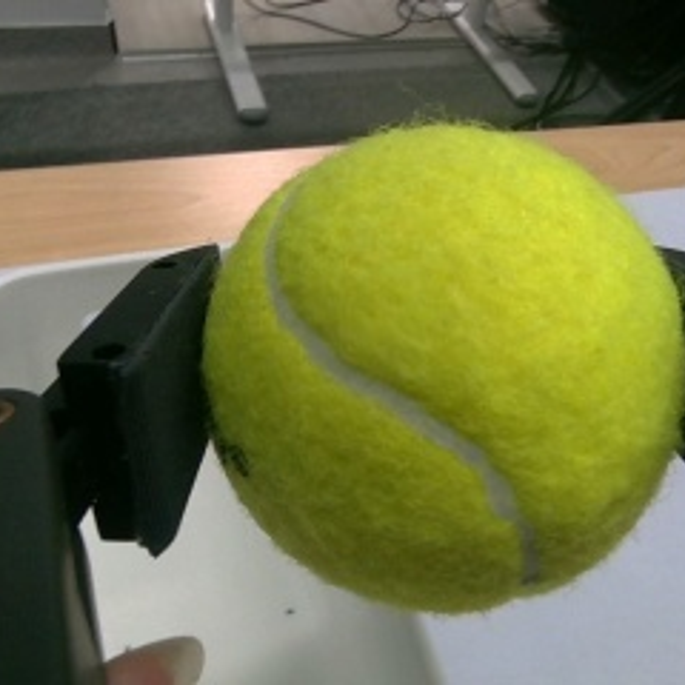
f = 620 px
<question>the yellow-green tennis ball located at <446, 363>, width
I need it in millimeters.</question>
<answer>53 millimeters</answer>
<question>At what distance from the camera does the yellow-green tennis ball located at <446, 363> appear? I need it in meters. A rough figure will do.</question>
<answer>0.05 meters</answer>
